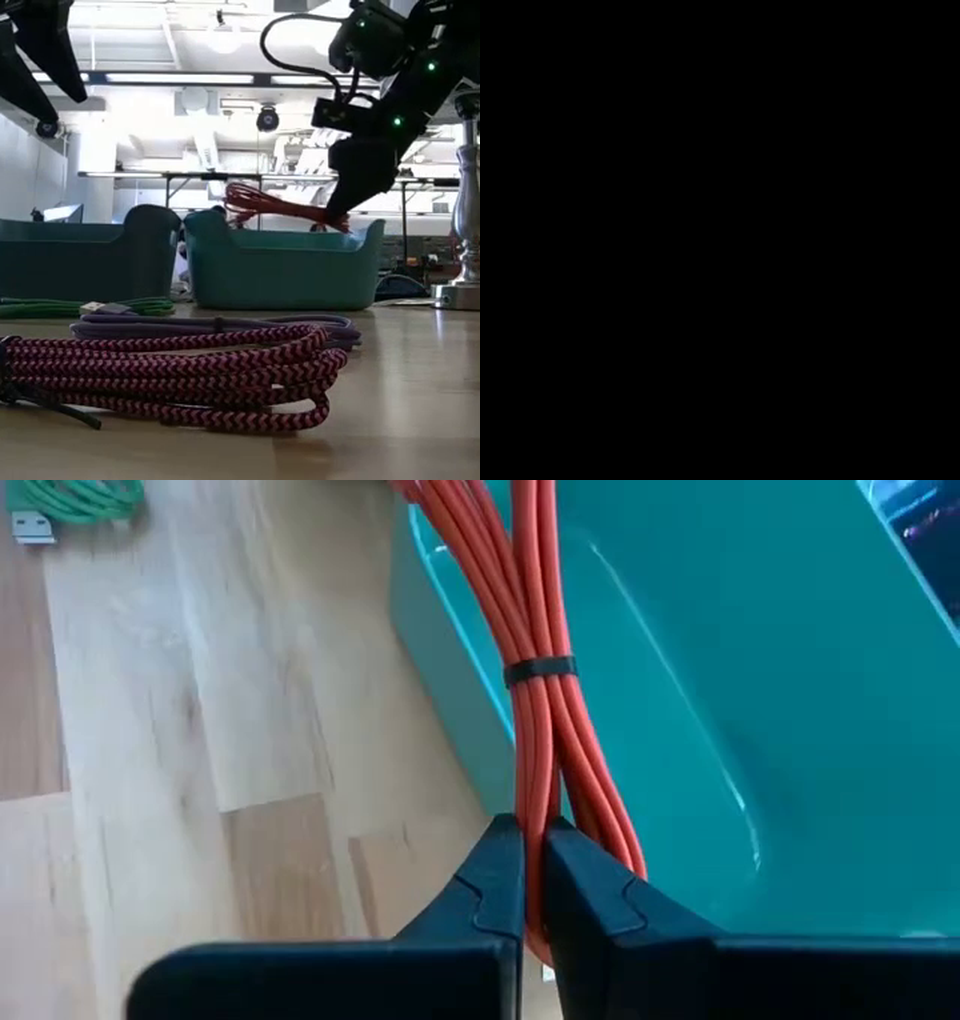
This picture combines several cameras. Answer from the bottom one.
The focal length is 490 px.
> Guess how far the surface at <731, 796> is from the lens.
0.286 m from the camera.
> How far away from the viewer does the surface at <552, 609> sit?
Depth: 0.100 m.
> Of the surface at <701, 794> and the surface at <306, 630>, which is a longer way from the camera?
The surface at <701, 794> is deeper.
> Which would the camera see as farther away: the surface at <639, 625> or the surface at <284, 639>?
Looks like the surface at <639, 625>.
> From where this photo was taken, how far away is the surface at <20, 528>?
I'd say 0.188 m.
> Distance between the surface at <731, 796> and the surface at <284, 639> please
That's roughly 0.257 m.
